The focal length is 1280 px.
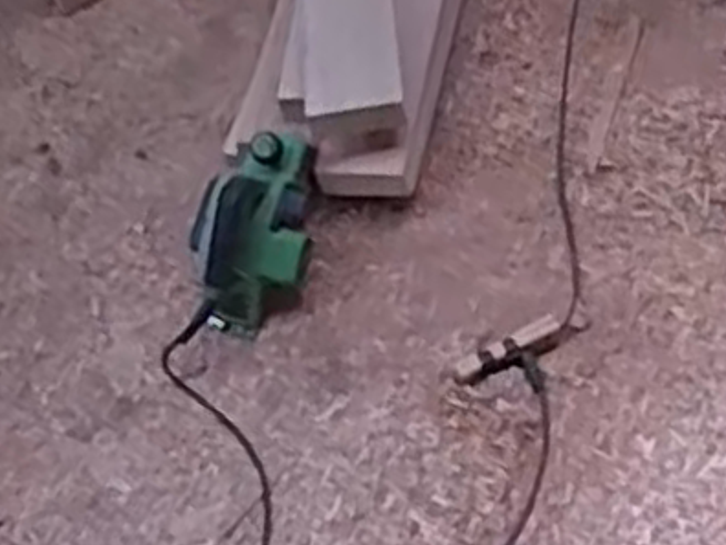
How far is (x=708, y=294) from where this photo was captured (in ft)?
5.232

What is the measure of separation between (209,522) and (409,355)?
323 mm

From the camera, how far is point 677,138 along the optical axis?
5.665 ft

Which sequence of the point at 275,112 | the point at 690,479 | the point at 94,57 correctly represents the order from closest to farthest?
the point at 690,479 → the point at 275,112 → the point at 94,57

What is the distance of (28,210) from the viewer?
1.849 metres

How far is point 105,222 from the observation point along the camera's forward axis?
5.953ft

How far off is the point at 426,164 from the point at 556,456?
48.2cm

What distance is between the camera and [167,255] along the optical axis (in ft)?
5.784

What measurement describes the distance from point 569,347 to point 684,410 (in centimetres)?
17.0

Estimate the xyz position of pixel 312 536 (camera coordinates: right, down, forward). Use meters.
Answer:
(-0.058, 0.304, 1.509)

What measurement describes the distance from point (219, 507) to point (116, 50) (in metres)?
0.821

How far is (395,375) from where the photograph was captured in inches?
64.11

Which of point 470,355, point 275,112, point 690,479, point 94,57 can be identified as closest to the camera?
point 690,479

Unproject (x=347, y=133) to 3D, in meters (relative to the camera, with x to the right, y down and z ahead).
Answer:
(-0.020, -0.182, 1.664)

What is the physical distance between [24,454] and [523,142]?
0.780 metres

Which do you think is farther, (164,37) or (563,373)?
(164,37)

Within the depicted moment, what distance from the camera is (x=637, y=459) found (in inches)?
59.19

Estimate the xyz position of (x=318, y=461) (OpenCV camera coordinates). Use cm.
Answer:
(-5.4, 22.9, 158.2)

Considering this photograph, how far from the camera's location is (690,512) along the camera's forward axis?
4.671ft

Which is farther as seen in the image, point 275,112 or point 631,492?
point 275,112

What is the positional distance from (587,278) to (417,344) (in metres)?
0.241

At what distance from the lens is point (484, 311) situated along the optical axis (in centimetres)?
166.9

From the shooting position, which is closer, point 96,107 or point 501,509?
point 501,509
